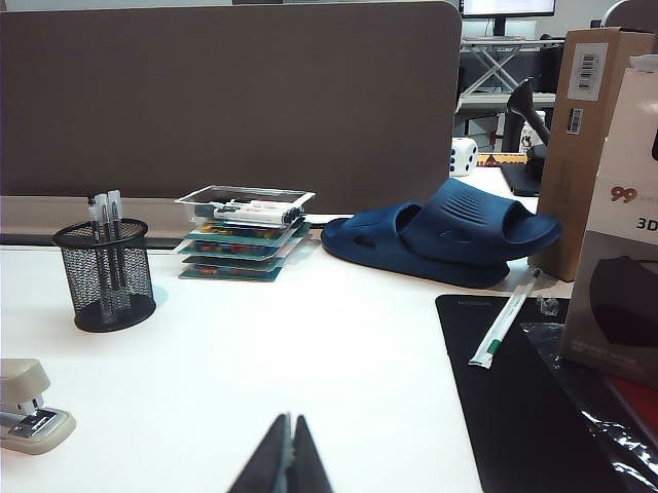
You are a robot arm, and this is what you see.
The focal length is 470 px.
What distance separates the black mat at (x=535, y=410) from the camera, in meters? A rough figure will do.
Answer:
Roughly 0.37 m from the viewpoint.
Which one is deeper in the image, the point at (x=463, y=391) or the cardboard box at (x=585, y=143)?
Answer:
Probably the cardboard box at (x=585, y=143).
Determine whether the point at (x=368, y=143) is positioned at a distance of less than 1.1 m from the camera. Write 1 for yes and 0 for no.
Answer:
1
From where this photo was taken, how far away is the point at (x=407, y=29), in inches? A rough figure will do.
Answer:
The point at (x=407, y=29) sits about 27 in away.
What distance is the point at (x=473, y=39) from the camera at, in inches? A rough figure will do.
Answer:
The depth is 140 in.
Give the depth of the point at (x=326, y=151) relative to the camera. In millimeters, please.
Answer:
That's 763 mm.
